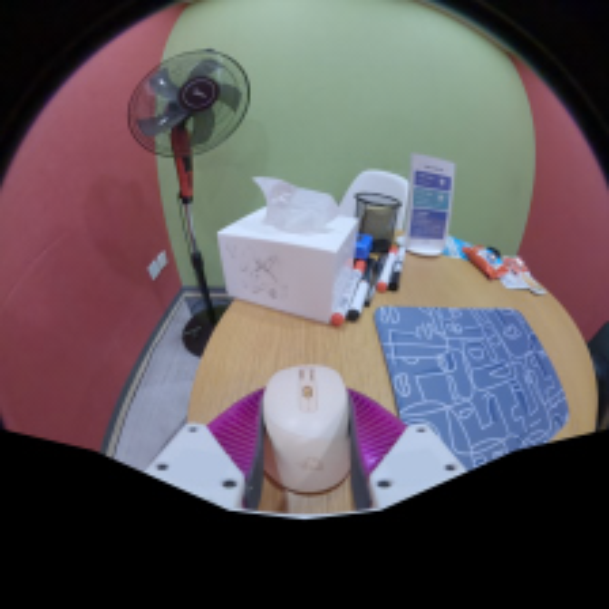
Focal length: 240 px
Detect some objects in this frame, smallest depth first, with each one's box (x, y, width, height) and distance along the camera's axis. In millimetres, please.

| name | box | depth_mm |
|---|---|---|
| white tissue box | [218, 207, 141, 117] | 260 |
| whiteboard marker | [332, 261, 35, 65] | 266 |
| whiteboard marker | [348, 264, 24, 57] | 307 |
| blue whiteboard eraser | [353, 234, 19, 27] | 359 |
| whiteboard marker | [378, 245, 19, 49] | 371 |
| black mesh pen holder | [356, 193, 44, 60] | 377 |
| orange snack packet | [462, 245, 46, 35] | 388 |
| white chair | [340, 169, 68, 62] | 834 |

